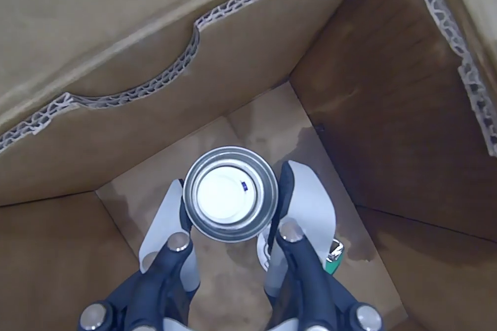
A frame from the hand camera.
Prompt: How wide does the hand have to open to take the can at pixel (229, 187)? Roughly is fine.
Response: Roughly 4 cm.

